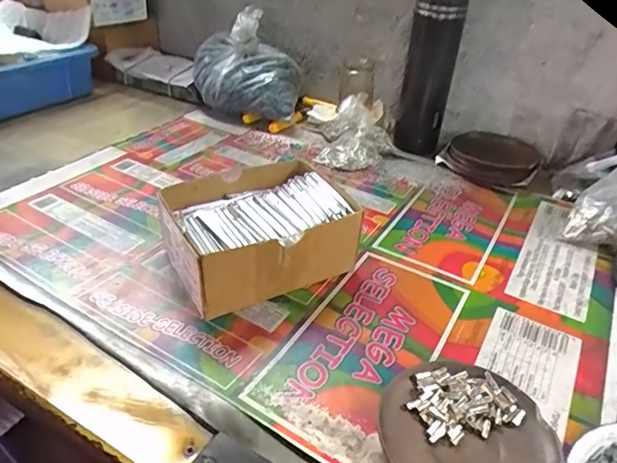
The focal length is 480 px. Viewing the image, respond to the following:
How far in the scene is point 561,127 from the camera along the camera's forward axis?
0.65m

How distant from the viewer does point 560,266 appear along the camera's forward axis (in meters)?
0.49

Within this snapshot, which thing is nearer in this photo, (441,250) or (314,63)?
(441,250)

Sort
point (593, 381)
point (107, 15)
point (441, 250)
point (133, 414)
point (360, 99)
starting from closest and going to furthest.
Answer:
point (133, 414)
point (593, 381)
point (441, 250)
point (360, 99)
point (107, 15)

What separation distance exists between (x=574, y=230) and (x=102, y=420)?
49.2 centimetres

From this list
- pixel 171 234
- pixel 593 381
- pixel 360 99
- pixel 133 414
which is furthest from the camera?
pixel 360 99

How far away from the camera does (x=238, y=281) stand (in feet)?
1.29

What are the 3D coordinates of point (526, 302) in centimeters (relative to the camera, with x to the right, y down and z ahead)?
(20.4, 6.6, 45.0)

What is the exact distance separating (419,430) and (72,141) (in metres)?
0.59

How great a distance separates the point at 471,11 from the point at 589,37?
5.65 inches

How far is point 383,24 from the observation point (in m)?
0.70

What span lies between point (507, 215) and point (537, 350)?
0.21m

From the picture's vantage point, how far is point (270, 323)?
0.41 meters

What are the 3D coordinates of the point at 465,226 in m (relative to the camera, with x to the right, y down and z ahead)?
(0.178, -0.005, 0.546)

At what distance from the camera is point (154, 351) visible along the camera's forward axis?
14.66 inches

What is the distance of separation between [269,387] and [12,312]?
222 millimetres

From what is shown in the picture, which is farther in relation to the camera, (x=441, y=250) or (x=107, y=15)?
(x=107, y=15)

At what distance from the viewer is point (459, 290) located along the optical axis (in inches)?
17.93

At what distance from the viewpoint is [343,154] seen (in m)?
0.64

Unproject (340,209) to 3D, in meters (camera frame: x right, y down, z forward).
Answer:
(0.029, -0.020, 0.440)

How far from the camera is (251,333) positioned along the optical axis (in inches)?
15.65

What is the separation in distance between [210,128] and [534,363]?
20.83 inches
